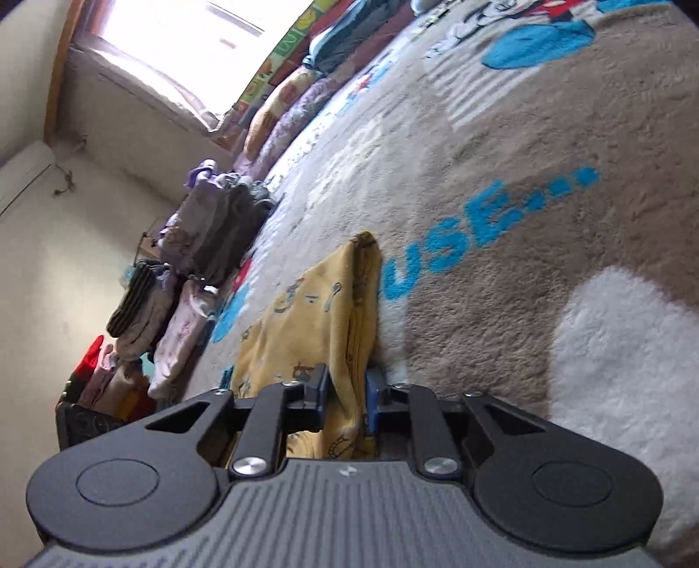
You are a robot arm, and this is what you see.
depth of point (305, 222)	37.4 cm.
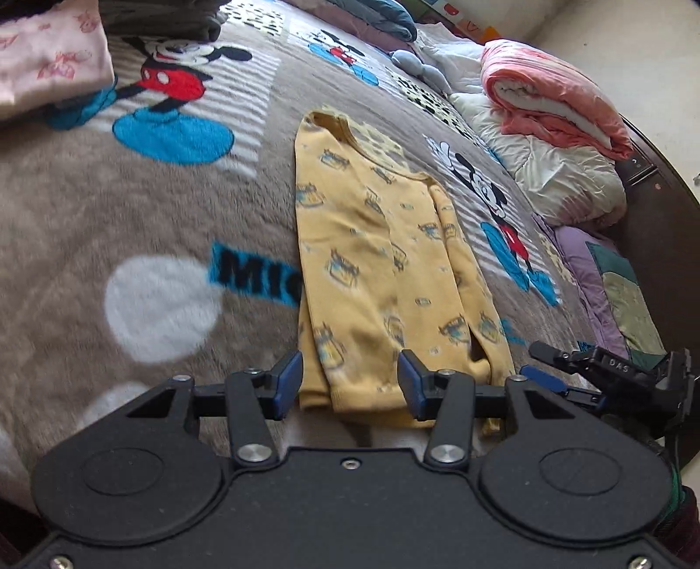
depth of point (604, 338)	61.7 cm.
